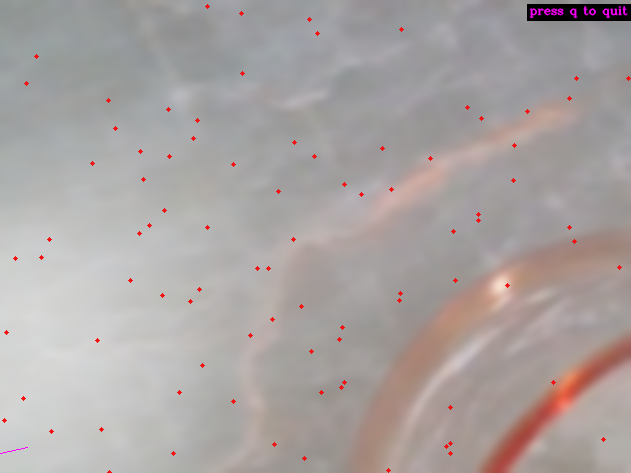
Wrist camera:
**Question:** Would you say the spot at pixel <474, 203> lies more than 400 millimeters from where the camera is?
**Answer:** no

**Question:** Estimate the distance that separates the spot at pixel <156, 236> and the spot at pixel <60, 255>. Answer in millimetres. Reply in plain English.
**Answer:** The actual distance between the spot at pixel <156, 236> and the spot at pixel <60, 255> is close to 20 millimeters.

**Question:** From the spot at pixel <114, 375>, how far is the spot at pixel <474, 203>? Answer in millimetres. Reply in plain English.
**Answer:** A string stretched from the spot at pixel <114, 375> to the spot at pixel <474, 203> would measure 87 millimeters.

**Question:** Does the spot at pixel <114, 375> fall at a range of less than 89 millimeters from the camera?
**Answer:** no

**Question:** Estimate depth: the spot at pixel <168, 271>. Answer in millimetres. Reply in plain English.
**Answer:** The estimated depth of the spot at pixel <168, 271> from the camera is 204 millimeters.

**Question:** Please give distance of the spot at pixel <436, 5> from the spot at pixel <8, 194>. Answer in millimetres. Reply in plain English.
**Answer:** A string stretched from the spot at pixel <436, 5> to the spot at pixel <8, 194> would measure 105 millimeters.

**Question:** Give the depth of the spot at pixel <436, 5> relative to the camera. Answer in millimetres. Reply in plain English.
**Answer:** The z-distance from the camera to the spot at pixel <436, 5> is 218 millimeters.

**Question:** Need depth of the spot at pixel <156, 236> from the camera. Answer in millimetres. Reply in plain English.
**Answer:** The distance from the camera to the spot at pixel <156, 236> is 205 millimeters.

